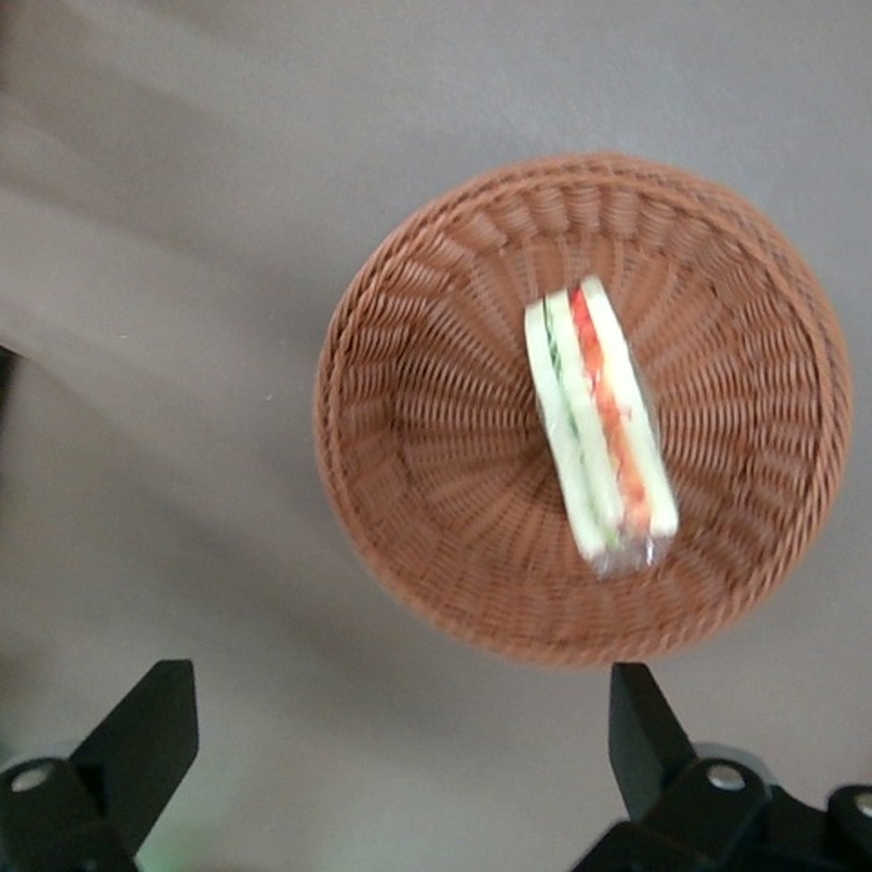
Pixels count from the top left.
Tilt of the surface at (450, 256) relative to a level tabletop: 56°
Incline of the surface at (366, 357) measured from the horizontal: 59°
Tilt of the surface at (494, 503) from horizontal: 1°
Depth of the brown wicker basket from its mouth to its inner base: 4.7 centimetres
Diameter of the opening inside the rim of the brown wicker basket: 27.3 centimetres
